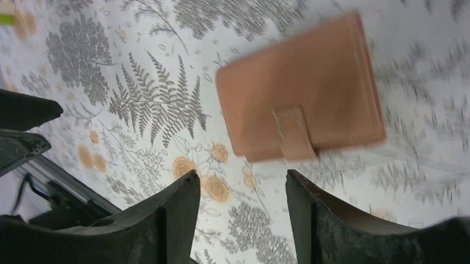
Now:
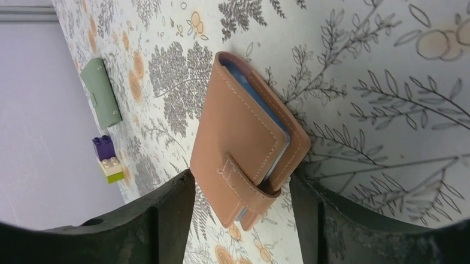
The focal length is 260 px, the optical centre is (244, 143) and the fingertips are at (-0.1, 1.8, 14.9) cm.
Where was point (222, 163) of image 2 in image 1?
[281, 108]
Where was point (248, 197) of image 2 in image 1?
[292, 145]
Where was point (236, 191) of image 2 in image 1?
[283, 135]
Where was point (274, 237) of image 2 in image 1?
[273, 173]
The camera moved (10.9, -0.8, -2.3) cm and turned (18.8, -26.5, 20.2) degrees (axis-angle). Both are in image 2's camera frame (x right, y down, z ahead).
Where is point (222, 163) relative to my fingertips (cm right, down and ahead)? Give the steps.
In image 1: (281, 108)
Lens distortion: small
With the camera's turn undone = (281, 108) rotated by (-18.8, 26.5, -20.2) degrees = (420, 158)
Parallax in x = 420 - 222 = 198 px
Pixels from centre = 420 - 244 = 176 px
Depth = (focal length × move right - pixels from centre × move ahead) / parallax = (260 × 10.9 - 176 × (-2.3)) / 198 = (2834 - (-404.8)) / 198 = 3238.8 / 198 = 16.4 cm
Right of the camera = (x - centre x) × depth / focal length = (222 - 244) × 16.4 / 260 = -1.4 cm
Down from the camera = (y - centre y) × depth / focal length = (163 - 143) × 16.4 / 260 = 1.3 cm
From the fingertips = (right, down, depth) - fingertips = (-1.4, 1.3, 16.4) - (-0.1, 1.8, 14.9) = (-1.3, -0.5, 1.5) cm
Would the fingertips close on that exact spot? maybe
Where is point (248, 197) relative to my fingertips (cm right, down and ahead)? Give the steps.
In image 1: (292, 145)
Lens distortion: small
With the camera's turn undone = (292, 145) rotated by (-18.8, 26.5, -20.2) degrees = (460, 196)
Parallax in x = 460 - 248 = 212 px
Pixels from centre = 460 - 244 = 216 px
Depth = (focal length × move right - pixels from centre × move ahead) / parallax = (260 × 10.9 - 216 × (-2.3)) / 212 = (2834 - (-496.8)) / 212 = 3330.8 / 212 = 15.7 cm
Right of the camera = (x - centre x) × depth / focal length = (248 - 244) × 15.7 / 260 = 0.2 cm
Down from the camera = (y - centre y) × depth / focal length = (197 - 143) × 15.7 / 260 = 3.3 cm
From the fingertips = (right, down, depth) - fingertips = (0.2, 3.3, 15.7) - (-0.1, 1.8, 14.9) = (0.3, 1.5, 0.8) cm
Would the fingertips close on that exact spot? maybe
